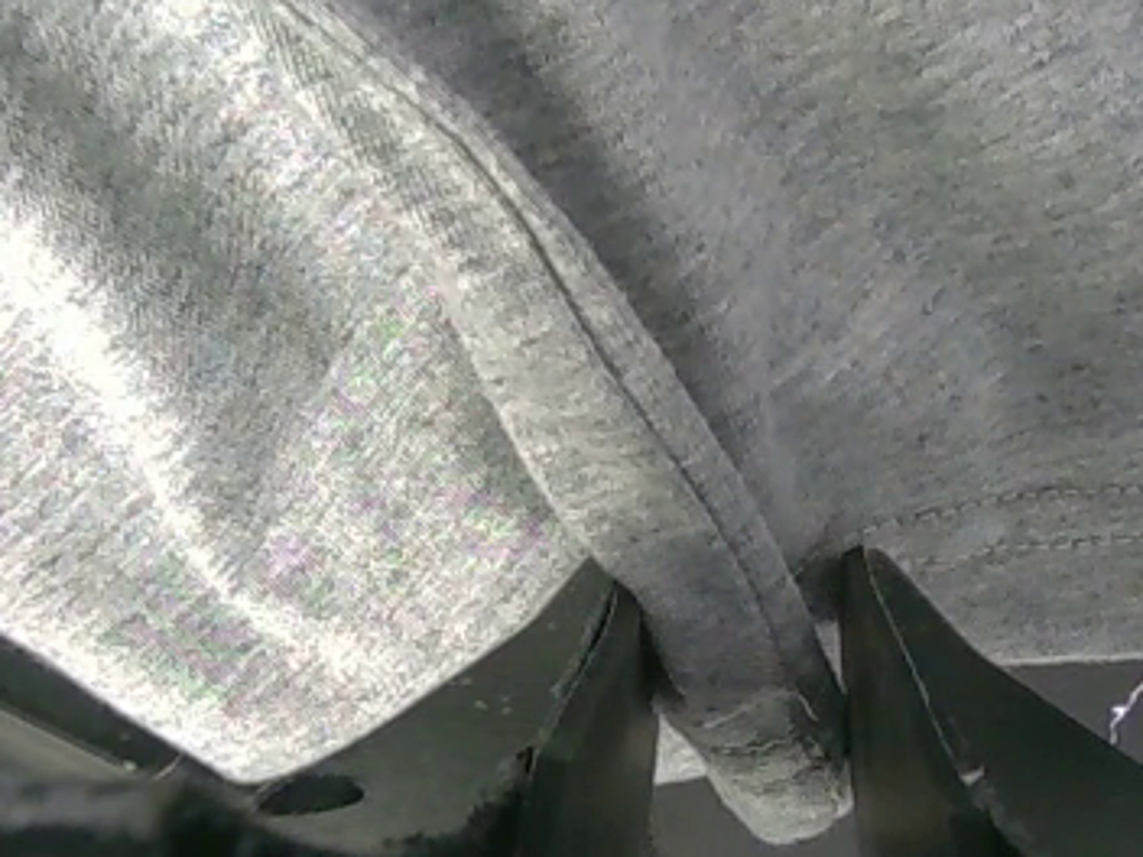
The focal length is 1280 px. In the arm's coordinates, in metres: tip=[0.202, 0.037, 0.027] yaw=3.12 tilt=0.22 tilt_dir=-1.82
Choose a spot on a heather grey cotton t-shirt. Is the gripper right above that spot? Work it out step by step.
Heather grey cotton t-shirt: pixel (391, 115)
Going straight down, the gripper lands at: (744, 569)
Gap right in the image ≈ -0.031 m
Gap up in the image ≈ 0.057 m
Image right, in the arm's axes = (cos(yaw), sin(yaw)) = (cos(3.12), sin(3.12)) = (-1.000, 0.022)
Image up, in the arm's axes = (-sin(yaw), cos(yaw)) = (-0.022, -1.000)
Move = gap right · image right + gap up · image up = -0.031 · (-1.000, 0.022) + 0.057 · (-0.022, -1.000) = (0.030, -0.058) m
New position = tip + move = (0.202, 0.037) + (0.030, -0.058) = (0.232, -0.021) m
Length of the move = √(0.030² + (-0.058)²) = 0.065 m
Lined up (within 0.02 m)? 0.065 ≥ 0.02, so no
